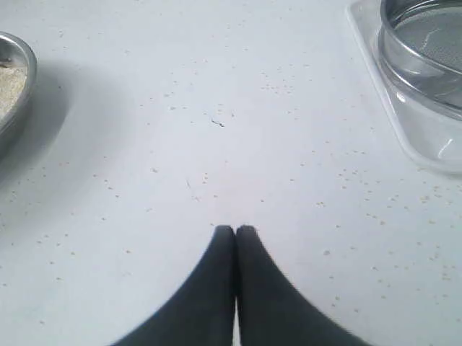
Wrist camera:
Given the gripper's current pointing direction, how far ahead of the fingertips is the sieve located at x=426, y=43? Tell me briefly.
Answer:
Around 28.8 cm to go.
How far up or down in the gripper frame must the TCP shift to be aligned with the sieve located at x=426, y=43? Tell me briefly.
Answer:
Shift 5.2 cm up.
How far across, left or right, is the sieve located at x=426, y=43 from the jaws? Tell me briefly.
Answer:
Just about 20.1 cm right.
